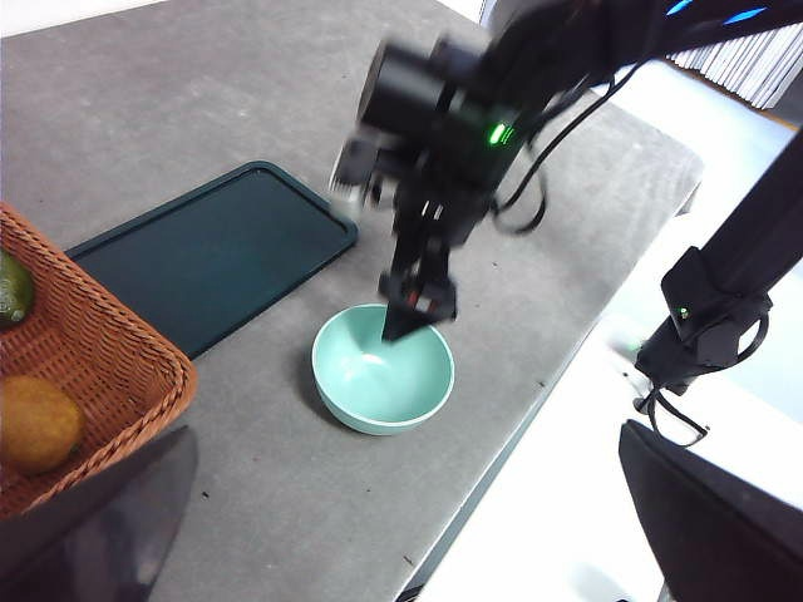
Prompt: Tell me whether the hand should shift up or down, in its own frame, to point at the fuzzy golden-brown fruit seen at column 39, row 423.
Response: Down.

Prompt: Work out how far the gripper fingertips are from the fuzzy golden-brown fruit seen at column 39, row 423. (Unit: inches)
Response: Around 14.1 in.

